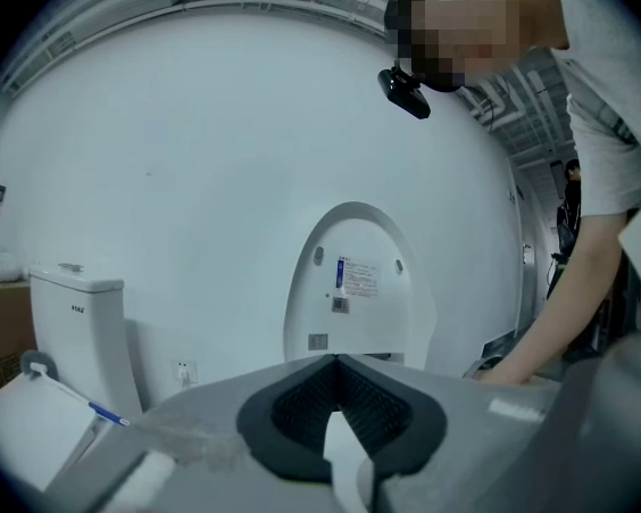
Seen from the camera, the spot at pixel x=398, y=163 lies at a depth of 25.4in.
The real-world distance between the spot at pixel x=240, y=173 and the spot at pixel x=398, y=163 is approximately 24.1in.
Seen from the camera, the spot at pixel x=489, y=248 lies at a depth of 33.3in.
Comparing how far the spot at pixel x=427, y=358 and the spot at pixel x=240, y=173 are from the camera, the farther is the spot at pixel x=427, y=358.
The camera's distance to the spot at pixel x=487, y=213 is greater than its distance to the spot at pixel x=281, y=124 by 14.0in.
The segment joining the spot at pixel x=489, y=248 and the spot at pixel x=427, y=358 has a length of 33.9in.
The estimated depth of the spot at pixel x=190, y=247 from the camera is 16.7in.
